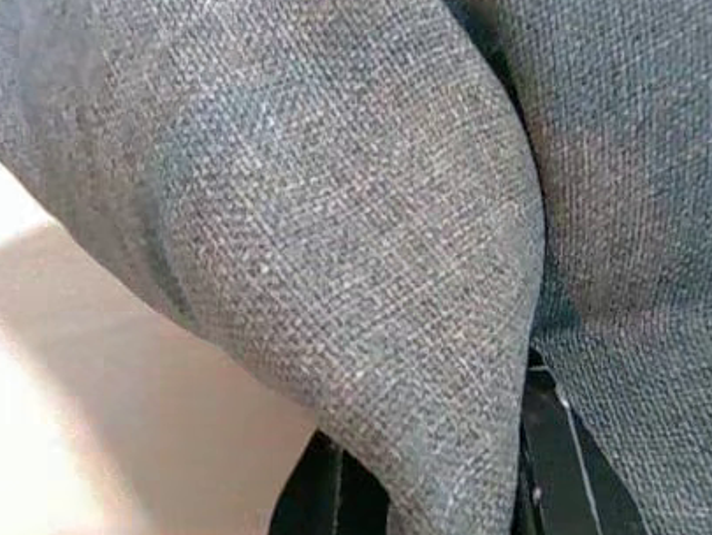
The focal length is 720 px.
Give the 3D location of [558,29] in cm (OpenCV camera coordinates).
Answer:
(2.1, -2.5, 7.5)

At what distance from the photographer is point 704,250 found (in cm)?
8.2

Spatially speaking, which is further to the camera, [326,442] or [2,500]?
[2,500]

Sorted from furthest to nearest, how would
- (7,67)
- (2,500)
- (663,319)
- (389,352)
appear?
(2,500) → (7,67) → (663,319) → (389,352)

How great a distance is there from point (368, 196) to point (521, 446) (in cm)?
2.9

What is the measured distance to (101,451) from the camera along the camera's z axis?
18.0 centimetres

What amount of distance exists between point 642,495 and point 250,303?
0.170ft

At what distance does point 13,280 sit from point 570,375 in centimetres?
18.7

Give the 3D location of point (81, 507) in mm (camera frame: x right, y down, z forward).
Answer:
(-65, 57, 171)

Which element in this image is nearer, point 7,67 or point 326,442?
point 326,442

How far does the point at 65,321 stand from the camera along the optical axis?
20.9 centimetres

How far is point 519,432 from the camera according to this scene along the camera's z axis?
7.3 centimetres

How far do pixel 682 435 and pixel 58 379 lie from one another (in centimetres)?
16.5

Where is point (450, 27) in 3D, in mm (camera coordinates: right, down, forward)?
(10, -25, 75)

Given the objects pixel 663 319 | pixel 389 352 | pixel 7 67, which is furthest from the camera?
pixel 7 67

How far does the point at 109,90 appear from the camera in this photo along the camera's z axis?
8.4cm

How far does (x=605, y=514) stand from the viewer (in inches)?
2.55

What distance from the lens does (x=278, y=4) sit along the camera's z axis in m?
0.07

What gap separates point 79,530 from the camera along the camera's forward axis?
0.17 metres

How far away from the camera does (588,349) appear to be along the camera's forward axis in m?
0.09

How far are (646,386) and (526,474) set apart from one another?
0.03 metres

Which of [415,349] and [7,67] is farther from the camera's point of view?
[7,67]

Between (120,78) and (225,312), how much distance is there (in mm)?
33
